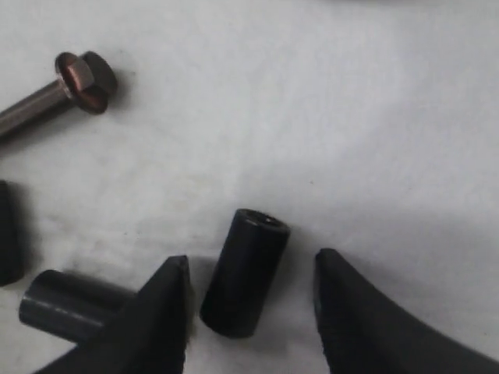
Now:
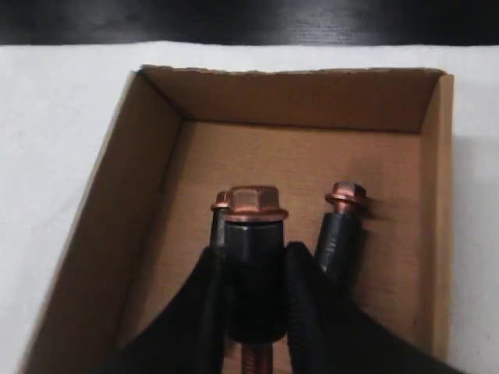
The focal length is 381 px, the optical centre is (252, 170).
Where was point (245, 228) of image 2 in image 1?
moved
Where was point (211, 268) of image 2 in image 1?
on the gripper
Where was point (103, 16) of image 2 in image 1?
out of view
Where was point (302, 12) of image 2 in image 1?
out of view
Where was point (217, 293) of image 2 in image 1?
on the gripper
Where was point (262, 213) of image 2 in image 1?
moved
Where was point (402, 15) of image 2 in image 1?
out of view
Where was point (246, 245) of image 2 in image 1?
moved
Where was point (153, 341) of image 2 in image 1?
on the gripper
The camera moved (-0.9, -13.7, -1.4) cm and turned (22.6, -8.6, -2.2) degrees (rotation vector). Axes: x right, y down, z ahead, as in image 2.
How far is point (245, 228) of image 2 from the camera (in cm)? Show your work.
Match in image 1: it moved, so can't triangulate
Depth ≈ 10.5 cm
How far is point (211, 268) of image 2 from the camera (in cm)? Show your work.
Match in image 1: it moves with the camera, so can't triangulate
Depth ≈ 9.9 cm
